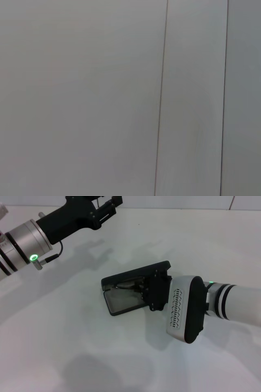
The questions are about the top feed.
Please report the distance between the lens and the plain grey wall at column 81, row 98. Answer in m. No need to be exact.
Approximately 0.40 metres.

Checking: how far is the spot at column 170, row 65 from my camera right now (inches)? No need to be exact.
Approximately 24 inches.

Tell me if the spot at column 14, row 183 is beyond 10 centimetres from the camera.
Yes.

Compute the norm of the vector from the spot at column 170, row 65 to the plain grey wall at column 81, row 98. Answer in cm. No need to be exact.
Approximately 28 centimetres.

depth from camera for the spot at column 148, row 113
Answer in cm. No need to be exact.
Approximately 53 centimetres.

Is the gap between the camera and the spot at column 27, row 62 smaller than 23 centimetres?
No.

